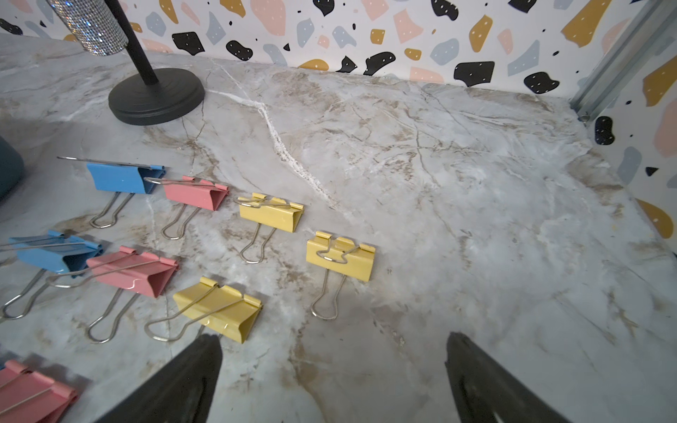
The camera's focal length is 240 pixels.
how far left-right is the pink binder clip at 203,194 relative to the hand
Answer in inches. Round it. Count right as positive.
-5
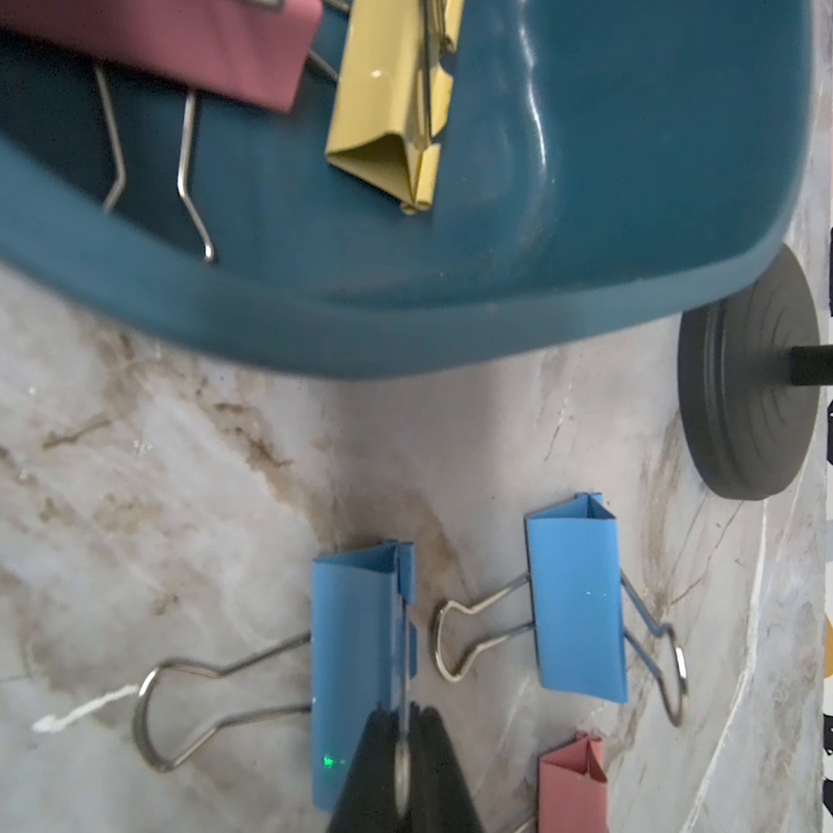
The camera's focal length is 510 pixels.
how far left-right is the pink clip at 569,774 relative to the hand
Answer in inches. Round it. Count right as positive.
2
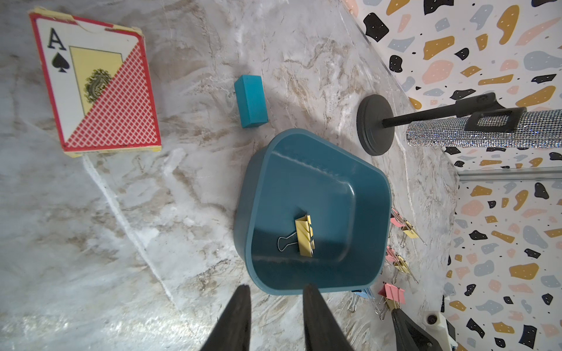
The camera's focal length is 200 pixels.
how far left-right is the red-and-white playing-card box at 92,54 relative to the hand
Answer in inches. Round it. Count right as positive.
-6
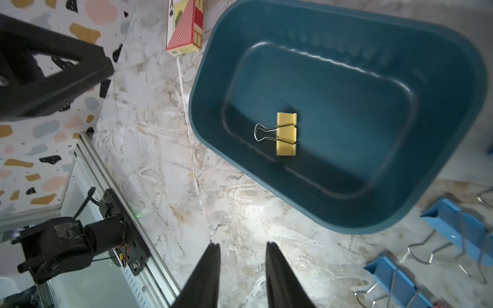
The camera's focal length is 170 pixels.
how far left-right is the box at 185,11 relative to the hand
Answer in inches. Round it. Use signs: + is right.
-4
